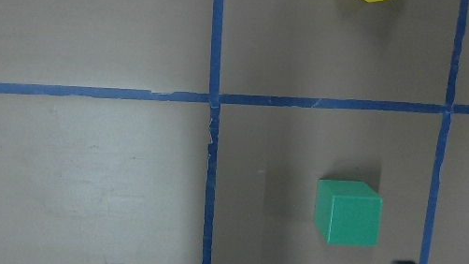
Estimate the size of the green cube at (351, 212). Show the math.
Physical size ≈ 6.3 cm
Endpoints: (316, 211), (380, 214)
Size in pixels = sqrt((380 - 316)^2 + (214 - 211)^2) = 64 px
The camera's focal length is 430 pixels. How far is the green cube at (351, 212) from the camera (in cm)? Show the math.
Depth = focal length * physical size / size in pixels = 430 * 6.3 / 64 = 42.3 cm
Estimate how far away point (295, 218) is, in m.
0.461
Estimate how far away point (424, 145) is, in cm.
45.4
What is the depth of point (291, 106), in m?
0.438
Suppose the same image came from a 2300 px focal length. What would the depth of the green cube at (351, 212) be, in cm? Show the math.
Depth = focal length * physical size / size in pixels = 2300 * 6.3 / 64 = 226.4 cm
